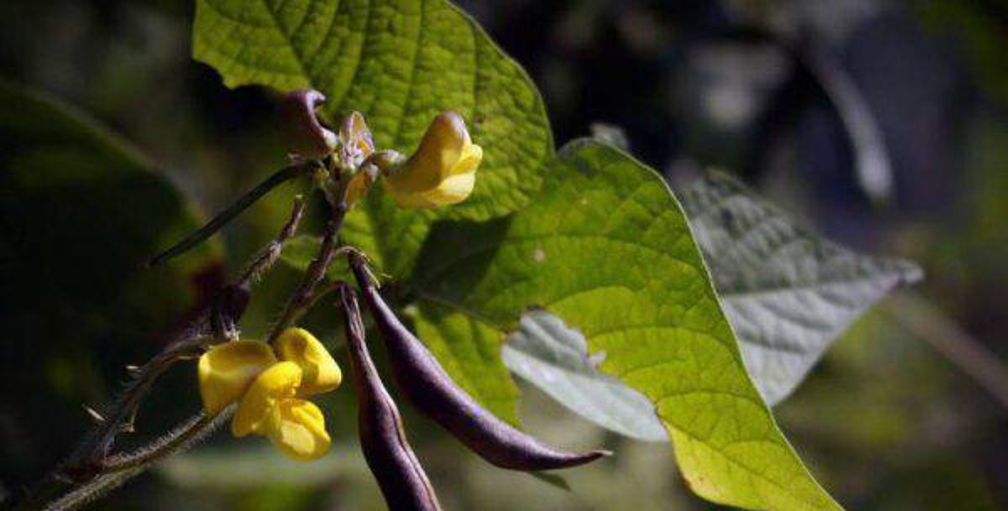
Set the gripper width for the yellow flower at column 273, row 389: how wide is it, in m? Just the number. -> 0.018
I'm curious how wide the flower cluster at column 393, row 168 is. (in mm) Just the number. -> 17
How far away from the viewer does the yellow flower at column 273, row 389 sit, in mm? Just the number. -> 261
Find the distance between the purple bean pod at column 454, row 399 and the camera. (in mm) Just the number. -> 273
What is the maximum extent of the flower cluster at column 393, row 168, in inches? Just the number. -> 1.0
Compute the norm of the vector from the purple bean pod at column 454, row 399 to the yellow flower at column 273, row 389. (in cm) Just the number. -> 2.6
